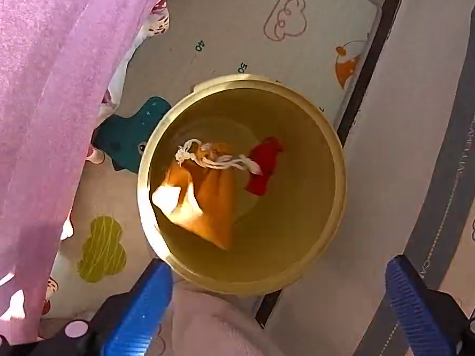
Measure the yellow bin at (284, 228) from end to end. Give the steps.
Physical size ~ 27.7 cm
Endpoints: (178, 273), (305, 99)
Apparent size = sqrt((305 - 178)**2 + (273 - 99)**2) = 215 px
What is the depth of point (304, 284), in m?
0.620
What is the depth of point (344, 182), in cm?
45.6
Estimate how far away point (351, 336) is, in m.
0.446
